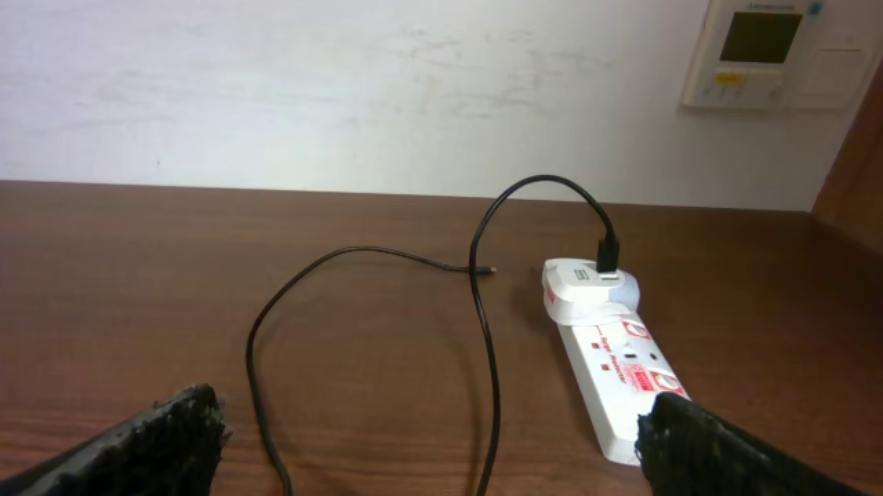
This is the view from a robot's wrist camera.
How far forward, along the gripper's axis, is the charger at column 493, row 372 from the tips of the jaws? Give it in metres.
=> About 0.199 m
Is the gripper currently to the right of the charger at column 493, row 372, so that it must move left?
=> No
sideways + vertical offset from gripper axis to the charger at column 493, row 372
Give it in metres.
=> Right 0.041 m / down 0.158 m
